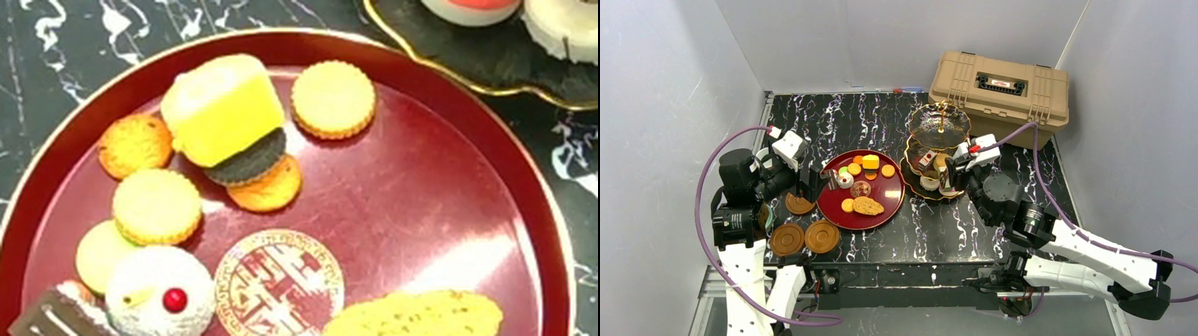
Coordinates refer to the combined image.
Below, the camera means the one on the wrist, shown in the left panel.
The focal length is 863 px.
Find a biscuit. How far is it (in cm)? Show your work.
Position in the image: (155, 205)
Opposite edges: (111, 207), (201, 207)
Apparent size = 201 - 111 = 90 px
Physical size ≈ 4.8 cm
Distance = focal length * physical size / apparent size = 863 * 4.8 / 90 = 46.0 cm
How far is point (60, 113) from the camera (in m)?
0.513
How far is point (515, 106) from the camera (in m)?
0.499
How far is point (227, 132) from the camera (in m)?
0.457
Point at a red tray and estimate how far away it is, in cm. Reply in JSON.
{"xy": [423, 179], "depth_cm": 48.1}
